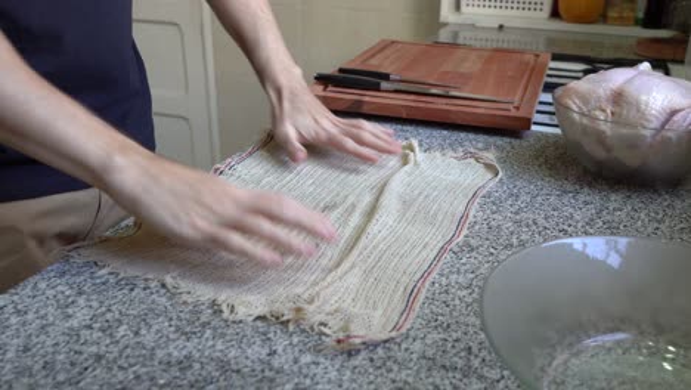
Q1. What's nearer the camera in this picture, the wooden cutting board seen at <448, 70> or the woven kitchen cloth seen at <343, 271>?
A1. Pretty sure it's the woven kitchen cloth.

